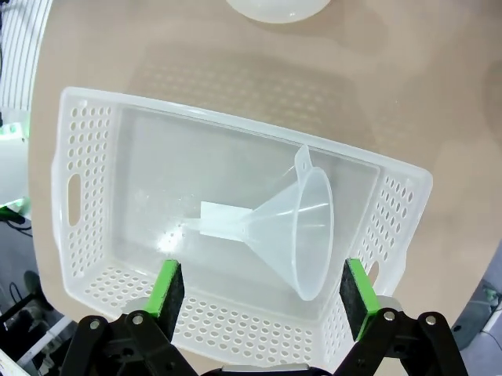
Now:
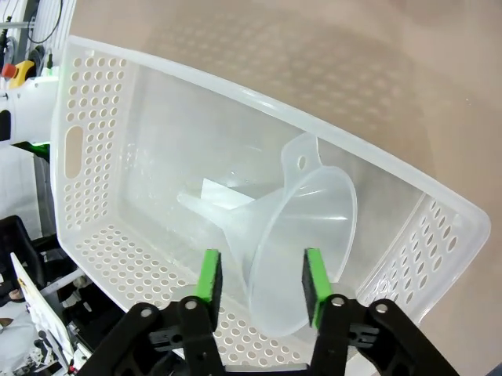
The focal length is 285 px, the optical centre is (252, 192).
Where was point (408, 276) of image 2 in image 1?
[384, 231]
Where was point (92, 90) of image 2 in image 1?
[86, 138]
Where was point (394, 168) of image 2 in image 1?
[364, 156]
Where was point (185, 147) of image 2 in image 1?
[179, 178]
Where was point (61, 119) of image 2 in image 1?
[63, 169]
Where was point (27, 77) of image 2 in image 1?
out of view
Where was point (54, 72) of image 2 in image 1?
[5, 130]
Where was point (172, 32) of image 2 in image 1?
[153, 80]
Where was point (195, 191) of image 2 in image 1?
[193, 214]
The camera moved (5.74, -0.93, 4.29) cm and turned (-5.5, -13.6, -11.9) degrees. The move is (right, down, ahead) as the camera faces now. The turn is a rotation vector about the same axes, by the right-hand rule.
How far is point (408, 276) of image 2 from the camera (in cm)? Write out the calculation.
Match in image 1: (384, 231)
Lens distortion: too large to triangulate
Depth ≈ 14.0 cm
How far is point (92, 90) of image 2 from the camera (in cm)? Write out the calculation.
Match in image 1: (86, 138)
Lens distortion: too large to triangulate
Depth ≈ 20.7 cm
